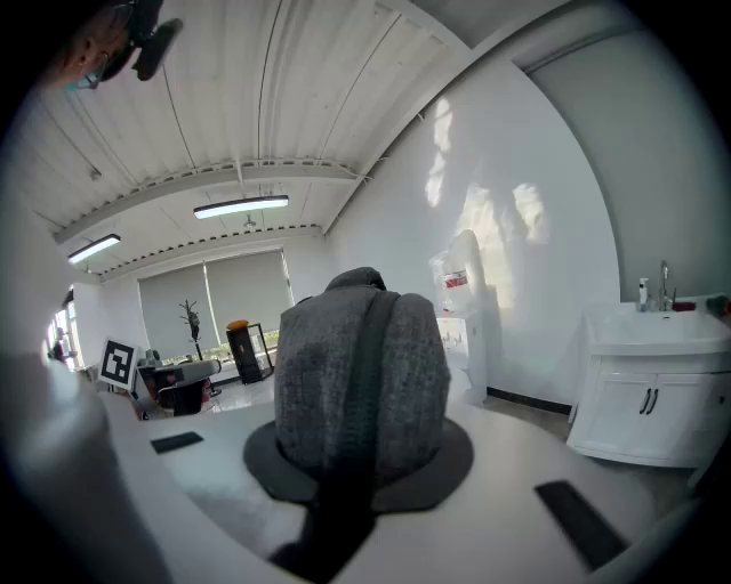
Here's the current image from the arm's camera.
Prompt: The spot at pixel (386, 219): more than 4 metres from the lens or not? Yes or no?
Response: no

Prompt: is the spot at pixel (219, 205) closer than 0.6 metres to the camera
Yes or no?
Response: no

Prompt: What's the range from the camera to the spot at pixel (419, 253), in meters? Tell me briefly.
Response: Depth: 1.70 metres.

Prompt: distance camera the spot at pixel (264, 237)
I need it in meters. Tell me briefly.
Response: 3.12 metres or so.

